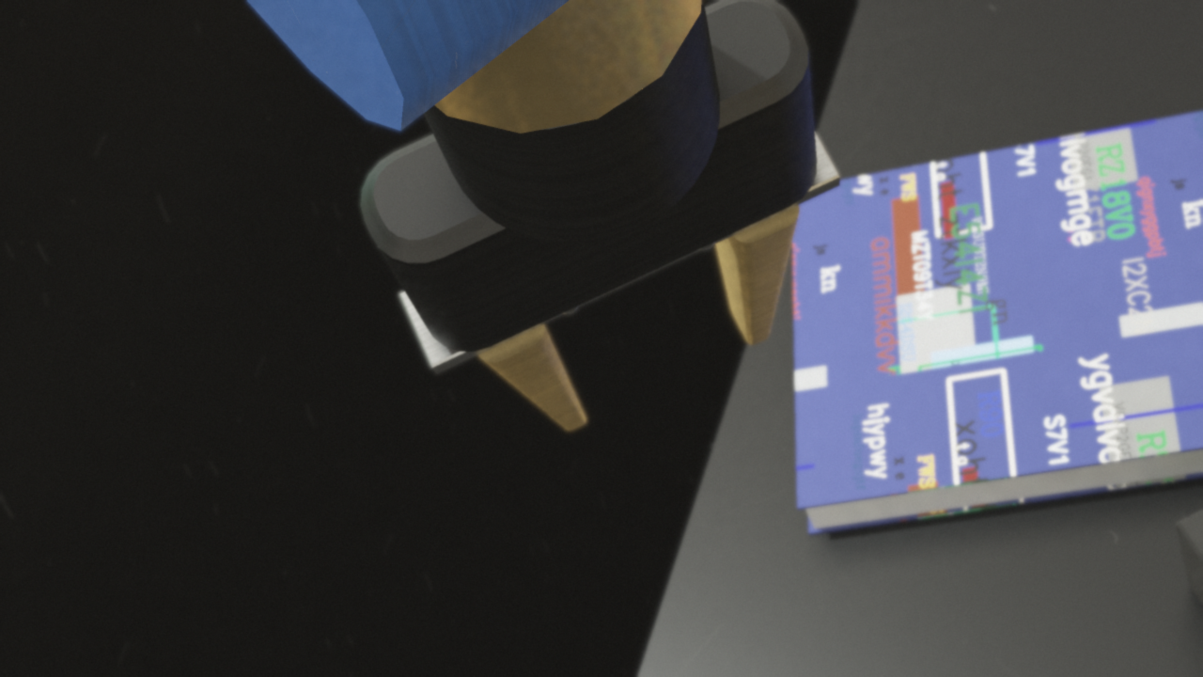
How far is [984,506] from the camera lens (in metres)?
0.73

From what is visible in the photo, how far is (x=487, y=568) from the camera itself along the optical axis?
137.4cm

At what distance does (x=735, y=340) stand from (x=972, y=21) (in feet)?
2.87

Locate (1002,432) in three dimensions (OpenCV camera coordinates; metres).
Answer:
(0.136, 0.032, 0.725)

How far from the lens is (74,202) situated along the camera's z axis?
0.99 metres

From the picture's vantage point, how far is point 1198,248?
0.75 meters

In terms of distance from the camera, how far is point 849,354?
767mm

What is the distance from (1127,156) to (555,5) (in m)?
0.52

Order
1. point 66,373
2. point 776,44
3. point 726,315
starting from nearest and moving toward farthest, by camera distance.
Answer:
point 776,44 → point 66,373 → point 726,315

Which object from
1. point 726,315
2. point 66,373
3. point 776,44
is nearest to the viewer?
point 776,44

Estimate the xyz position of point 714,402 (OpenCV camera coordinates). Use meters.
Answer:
(0.090, 0.051, 1.706)

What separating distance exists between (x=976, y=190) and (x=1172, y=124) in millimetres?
75

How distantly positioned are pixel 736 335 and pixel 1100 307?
1.00 meters

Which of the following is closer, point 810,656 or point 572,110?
point 572,110

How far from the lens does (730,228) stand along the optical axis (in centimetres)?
47.3

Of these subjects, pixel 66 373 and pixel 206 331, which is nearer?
pixel 66 373

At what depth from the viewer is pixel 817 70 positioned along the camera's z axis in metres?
1.88

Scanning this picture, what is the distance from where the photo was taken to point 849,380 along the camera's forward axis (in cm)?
76.0

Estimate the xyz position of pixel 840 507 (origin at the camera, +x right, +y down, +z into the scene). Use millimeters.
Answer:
(82, 58, 734)

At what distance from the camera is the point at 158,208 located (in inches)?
41.31

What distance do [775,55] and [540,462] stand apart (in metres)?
1.02

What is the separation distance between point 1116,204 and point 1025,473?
0.12m
